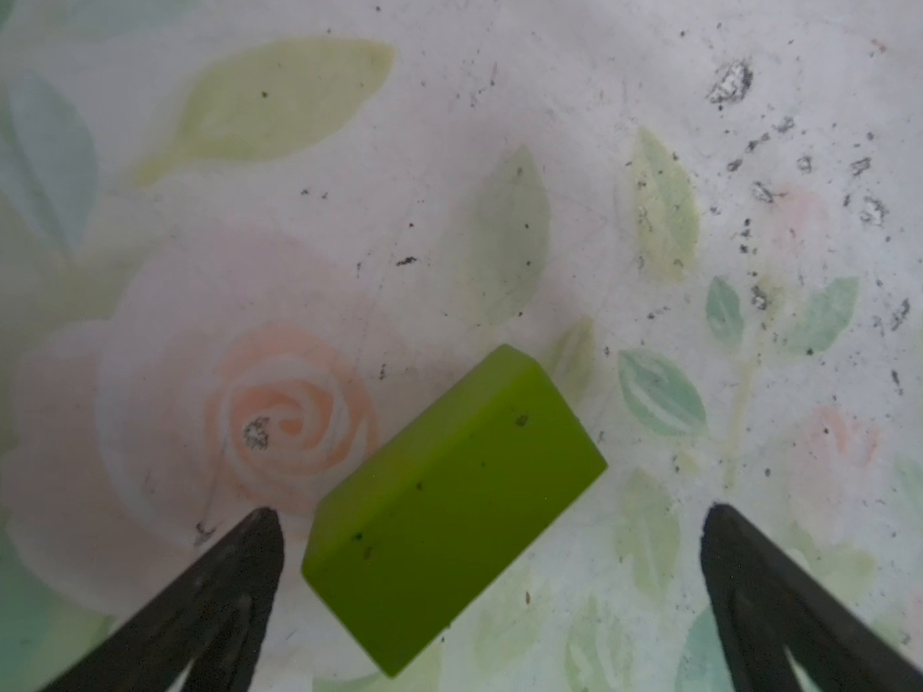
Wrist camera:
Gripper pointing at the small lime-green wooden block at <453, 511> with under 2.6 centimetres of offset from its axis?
Yes.
